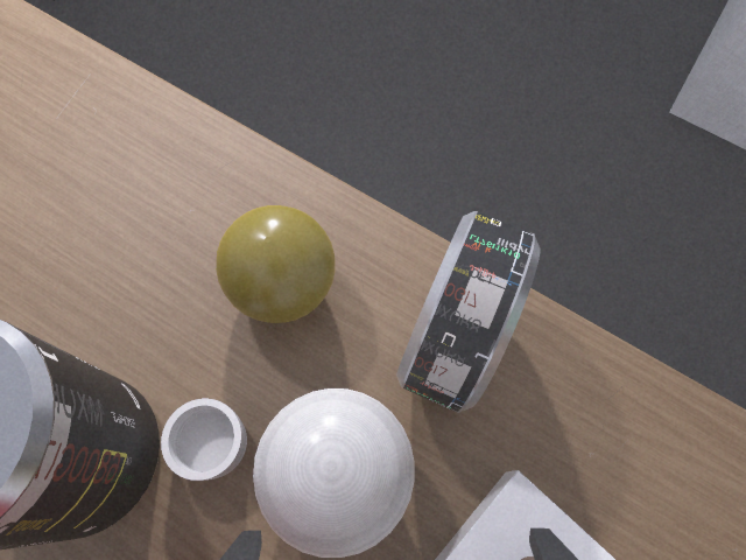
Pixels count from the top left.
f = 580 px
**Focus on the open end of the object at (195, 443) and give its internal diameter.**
2.9 centimeters

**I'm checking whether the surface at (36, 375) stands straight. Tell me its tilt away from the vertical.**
45 deg

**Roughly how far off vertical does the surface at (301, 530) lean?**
40 deg

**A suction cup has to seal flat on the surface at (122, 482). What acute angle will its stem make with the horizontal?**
0 deg

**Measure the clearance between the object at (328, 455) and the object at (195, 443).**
1.3 centimeters

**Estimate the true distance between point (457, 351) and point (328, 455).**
6.2 centimeters

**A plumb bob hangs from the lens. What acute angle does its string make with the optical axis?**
21 deg

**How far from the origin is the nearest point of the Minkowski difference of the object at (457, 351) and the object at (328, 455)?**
1.1 centimeters

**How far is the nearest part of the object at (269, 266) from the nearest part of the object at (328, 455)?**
3.8 centimeters

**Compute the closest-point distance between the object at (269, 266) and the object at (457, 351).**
4.6 centimeters

